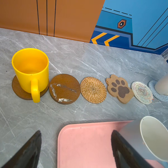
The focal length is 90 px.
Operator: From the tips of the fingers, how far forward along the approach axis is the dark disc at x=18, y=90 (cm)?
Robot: 18.2 cm forward.
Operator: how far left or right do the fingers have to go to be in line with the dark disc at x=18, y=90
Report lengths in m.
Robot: Roughly 0.170 m left.
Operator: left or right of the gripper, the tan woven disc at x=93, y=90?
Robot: That's right.
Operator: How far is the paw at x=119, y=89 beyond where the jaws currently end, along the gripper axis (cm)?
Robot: Approx. 27.4 cm.
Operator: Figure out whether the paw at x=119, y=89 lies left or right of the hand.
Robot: Easy: right.
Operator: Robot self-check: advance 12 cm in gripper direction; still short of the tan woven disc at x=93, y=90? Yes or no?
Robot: Yes
